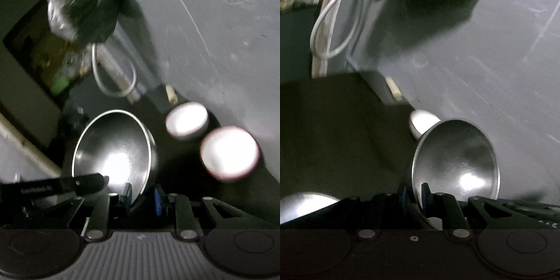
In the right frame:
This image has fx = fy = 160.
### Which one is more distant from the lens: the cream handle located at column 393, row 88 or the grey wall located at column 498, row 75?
Probably the cream handle.

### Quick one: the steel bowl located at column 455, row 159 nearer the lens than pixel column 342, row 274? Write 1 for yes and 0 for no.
0

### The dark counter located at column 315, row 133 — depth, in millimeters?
About 269 millimeters.

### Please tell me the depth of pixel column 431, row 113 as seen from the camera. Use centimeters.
Depth: 40.8 centimeters.

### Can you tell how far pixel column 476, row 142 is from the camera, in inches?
Maybe 7.8 inches.

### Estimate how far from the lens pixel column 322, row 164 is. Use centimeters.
Approximately 23.8 centimeters.

